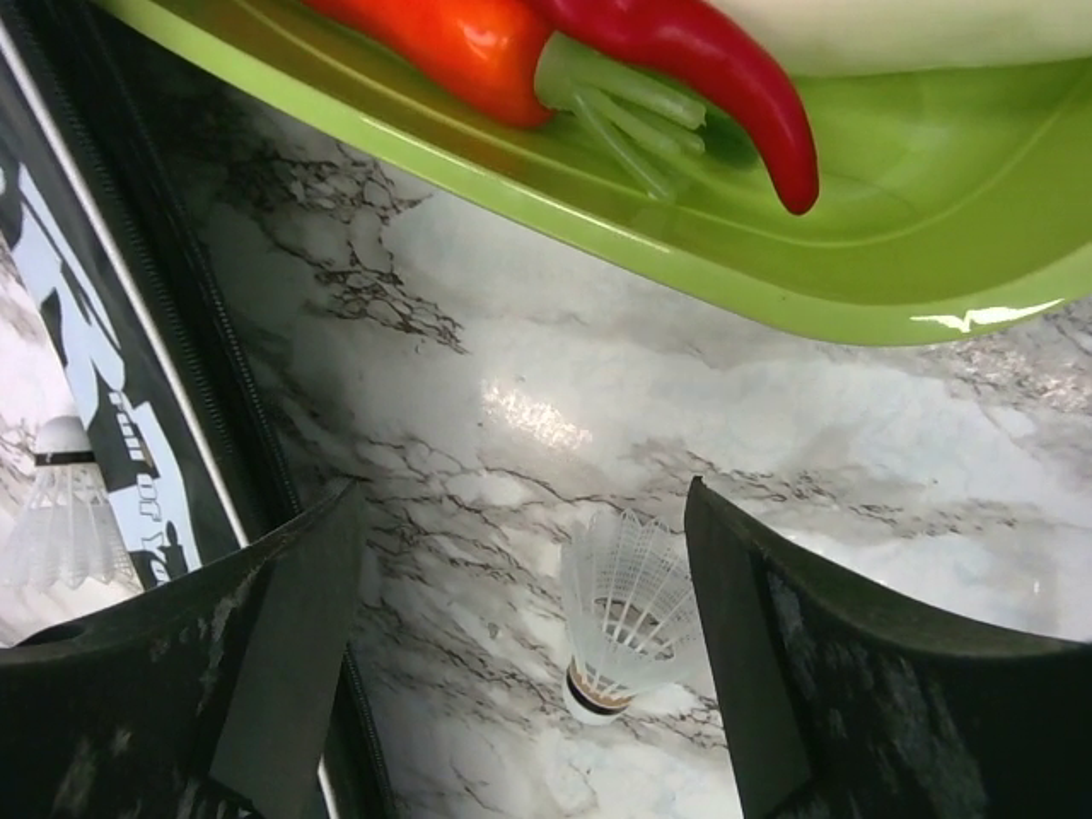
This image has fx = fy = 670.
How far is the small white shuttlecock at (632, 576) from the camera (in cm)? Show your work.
Actual size ≈ 6.3 cm
Edges: (631, 512), (634, 696)
Apparent size = √((634 − 631)² + (696 − 512)²) = 184 px
Distance from the camera = focal length × actual size / apparent size = 670 × 6.3 / 184 = 22.9 cm
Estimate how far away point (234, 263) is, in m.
0.28
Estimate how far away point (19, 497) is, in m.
0.36
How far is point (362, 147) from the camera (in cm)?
15.9
